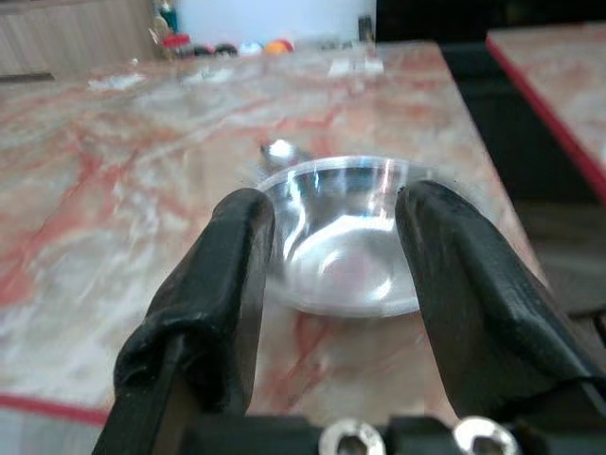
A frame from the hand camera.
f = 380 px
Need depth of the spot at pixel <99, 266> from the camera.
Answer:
It's about 27.8 centimetres away.
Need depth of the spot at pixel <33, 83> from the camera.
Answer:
It's about 95.0 centimetres away.
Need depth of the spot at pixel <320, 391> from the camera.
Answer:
It's about 17.8 centimetres away.
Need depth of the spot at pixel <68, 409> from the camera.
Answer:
It's about 18.2 centimetres away.
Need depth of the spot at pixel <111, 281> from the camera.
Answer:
It's about 26.4 centimetres away.
